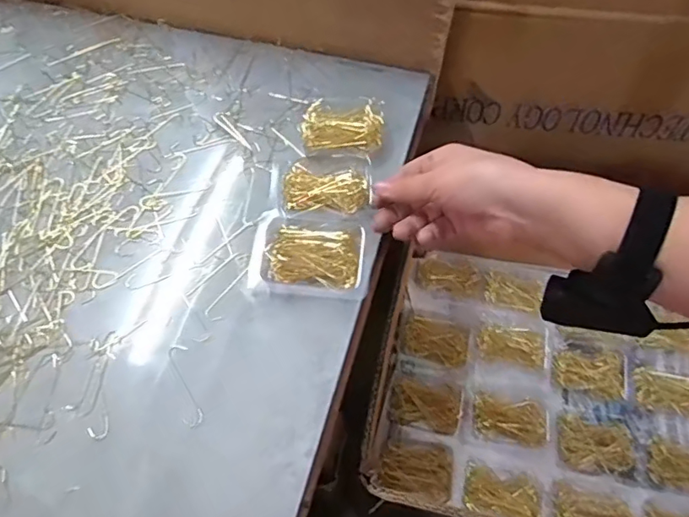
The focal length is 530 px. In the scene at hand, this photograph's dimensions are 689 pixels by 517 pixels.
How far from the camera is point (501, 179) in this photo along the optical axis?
1.227 ft

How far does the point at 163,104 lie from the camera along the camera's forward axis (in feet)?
1.733

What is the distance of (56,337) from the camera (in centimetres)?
40.1

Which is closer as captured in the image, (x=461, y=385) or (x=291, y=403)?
(x=291, y=403)

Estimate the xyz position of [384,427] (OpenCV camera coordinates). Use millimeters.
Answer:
(44, 185, 589)

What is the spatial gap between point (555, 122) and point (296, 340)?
424mm

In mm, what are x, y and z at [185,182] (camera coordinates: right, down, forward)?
(-146, -70, 479)

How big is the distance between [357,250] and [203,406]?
6.46 inches

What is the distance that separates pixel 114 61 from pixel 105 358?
340 mm

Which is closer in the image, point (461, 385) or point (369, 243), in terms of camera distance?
point (369, 243)

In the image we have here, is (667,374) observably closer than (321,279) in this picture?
No

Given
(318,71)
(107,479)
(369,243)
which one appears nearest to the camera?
(107,479)

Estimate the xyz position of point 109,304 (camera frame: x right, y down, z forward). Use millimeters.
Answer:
(-188, 37, 415)

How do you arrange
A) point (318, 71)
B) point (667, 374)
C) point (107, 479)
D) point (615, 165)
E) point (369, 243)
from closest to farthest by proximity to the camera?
point (107, 479), point (369, 243), point (318, 71), point (667, 374), point (615, 165)

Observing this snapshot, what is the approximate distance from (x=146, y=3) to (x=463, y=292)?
0.500 m

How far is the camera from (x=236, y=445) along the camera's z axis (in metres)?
0.367

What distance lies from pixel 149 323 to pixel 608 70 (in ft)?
1.667

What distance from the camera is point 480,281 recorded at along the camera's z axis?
664 mm

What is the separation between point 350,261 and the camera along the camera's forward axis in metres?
0.416

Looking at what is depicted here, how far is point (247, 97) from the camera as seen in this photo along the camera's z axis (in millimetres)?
530

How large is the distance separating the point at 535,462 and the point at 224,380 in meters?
0.360

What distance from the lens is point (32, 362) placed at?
1.280 feet

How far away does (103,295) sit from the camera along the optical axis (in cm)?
42.0
